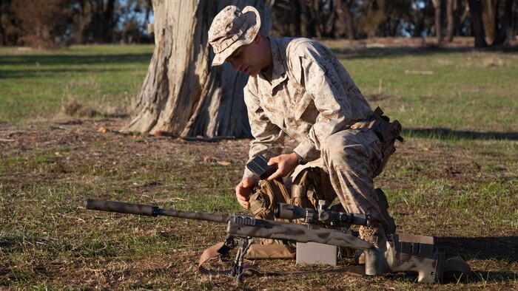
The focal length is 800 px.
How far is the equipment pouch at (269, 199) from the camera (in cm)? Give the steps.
Edge pixels: (272, 180), (272, 220)
Physical size: about 25.8 cm
Size in pixels = 220 - 180 = 40 px
Depth = focal length * physical size / size in pixels = 800 * 25.8 / 40 = 516.0 cm
